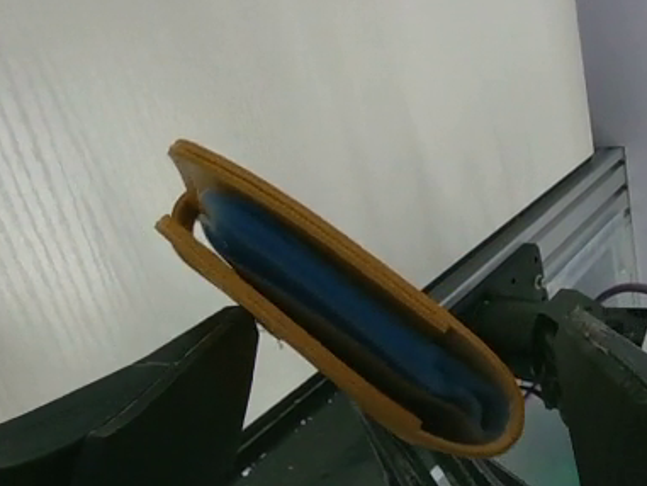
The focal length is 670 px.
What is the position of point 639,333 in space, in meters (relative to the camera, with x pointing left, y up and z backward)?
(-0.205, -0.059, -0.411)

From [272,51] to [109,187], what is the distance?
0.120 m

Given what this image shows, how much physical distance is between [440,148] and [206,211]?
37.7 cm

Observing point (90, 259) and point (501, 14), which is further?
point (501, 14)

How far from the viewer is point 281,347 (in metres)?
0.394

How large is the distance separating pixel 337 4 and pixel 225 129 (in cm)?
11.3

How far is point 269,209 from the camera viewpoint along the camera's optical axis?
0.386ft

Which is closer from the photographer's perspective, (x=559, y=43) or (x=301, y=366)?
(x=301, y=366)

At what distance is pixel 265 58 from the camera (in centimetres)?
36.7

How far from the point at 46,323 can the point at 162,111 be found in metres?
0.110

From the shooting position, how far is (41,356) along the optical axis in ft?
0.985

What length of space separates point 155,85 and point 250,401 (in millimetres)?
179

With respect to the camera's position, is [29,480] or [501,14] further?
[501,14]

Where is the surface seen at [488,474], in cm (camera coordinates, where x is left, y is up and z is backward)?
(-4.4, -6.2, -17.3)

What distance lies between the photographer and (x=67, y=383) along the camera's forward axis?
309mm

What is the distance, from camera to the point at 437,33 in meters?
0.467

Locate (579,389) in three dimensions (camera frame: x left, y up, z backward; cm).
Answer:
(-4.8, -2.8, -12.1)

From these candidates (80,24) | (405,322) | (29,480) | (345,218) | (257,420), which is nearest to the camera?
(29,480)

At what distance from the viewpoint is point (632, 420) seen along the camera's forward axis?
0.091 metres

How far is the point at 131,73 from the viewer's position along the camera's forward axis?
12.45 inches

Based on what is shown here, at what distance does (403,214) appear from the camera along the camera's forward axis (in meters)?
0.459

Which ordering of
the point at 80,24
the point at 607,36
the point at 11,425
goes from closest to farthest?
the point at 11,425 < the point at 80,24 < the point at 607,36

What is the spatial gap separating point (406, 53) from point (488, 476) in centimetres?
33.4
